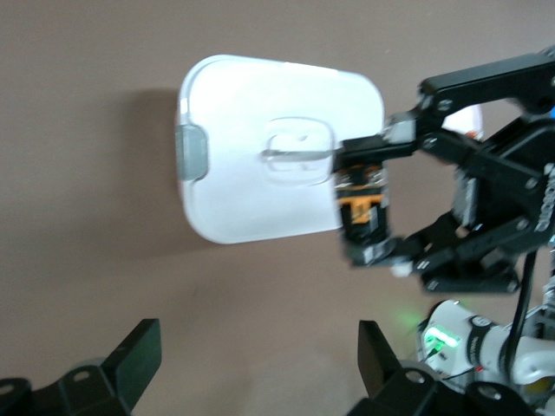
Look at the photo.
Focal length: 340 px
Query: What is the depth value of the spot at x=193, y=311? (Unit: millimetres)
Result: 590 millimetres from the camera.
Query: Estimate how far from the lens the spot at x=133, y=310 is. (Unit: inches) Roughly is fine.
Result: About 21 inches from the camera.
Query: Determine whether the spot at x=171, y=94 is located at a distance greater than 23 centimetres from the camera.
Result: yes
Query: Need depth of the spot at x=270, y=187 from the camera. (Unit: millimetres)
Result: Looks like 456 millimetres.
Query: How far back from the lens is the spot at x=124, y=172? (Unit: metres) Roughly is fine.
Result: 0.50 metres.
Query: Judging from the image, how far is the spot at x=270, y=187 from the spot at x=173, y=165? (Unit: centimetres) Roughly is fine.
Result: I get 18 centimetres.
